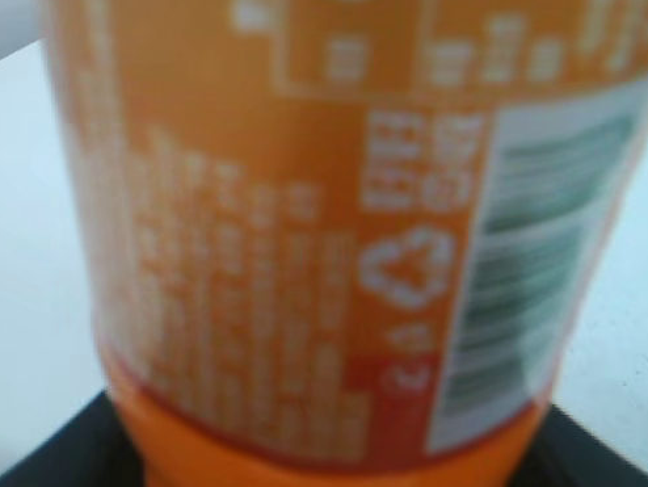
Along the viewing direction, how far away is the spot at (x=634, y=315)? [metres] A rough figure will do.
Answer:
0.27 m.
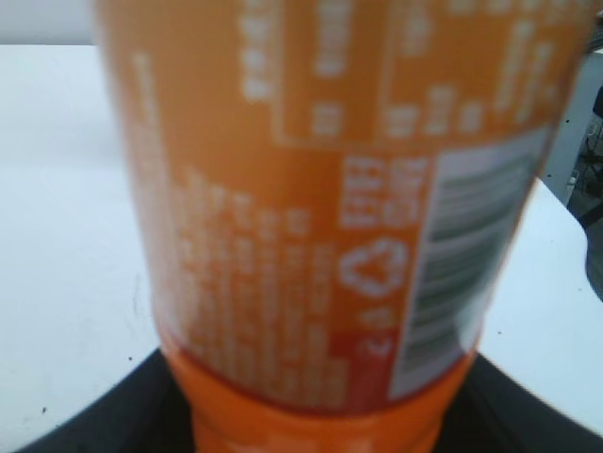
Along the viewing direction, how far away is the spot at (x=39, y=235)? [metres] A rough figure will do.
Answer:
0.27 m.
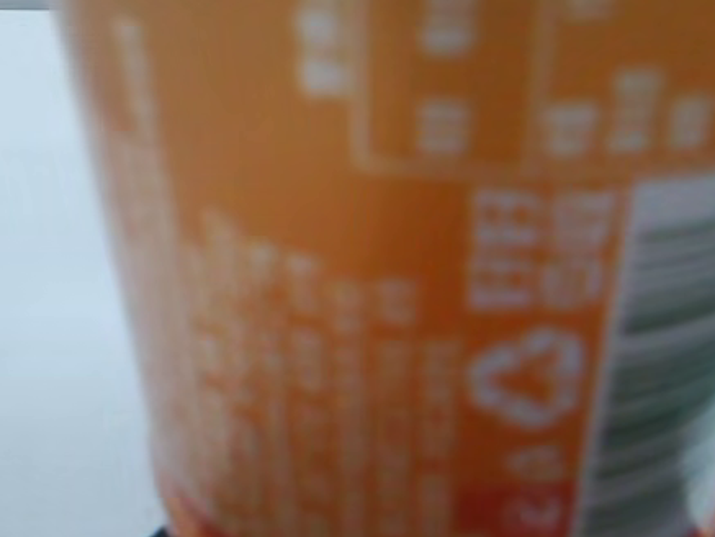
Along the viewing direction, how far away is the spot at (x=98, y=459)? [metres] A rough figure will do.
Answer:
0.24 m.
